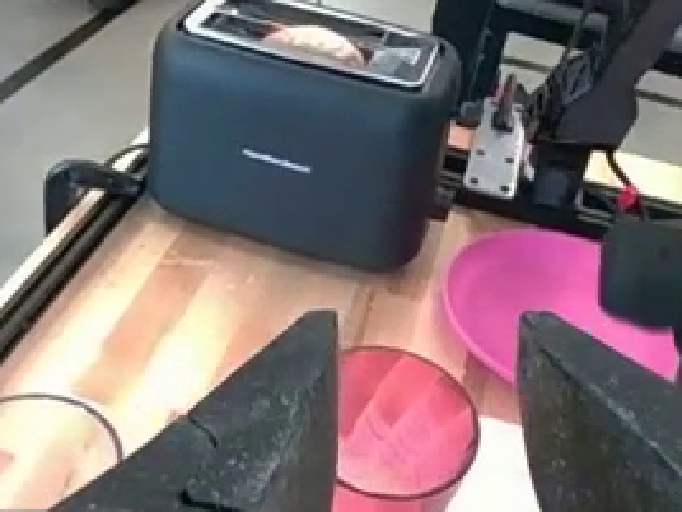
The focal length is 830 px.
Query: At what distance from the camera does the spot at (x=309, y=217) appear in cm?
Result: 67.8 centimetres
Query: What is the depth value of the spot at (x=550, y=36) in cm?
Result: 108.6 centimetres
Query: Next, the distance between the spot at (x=624, y=273) and the spot at (x=115, y=8). (in cm)
Result: 272.6 centimetres
Query: What is the Euclidean distance between the spot at (x=550, y=36) and the spot at (x=309, y=217) in cm?
Result: 57.5 centimetres
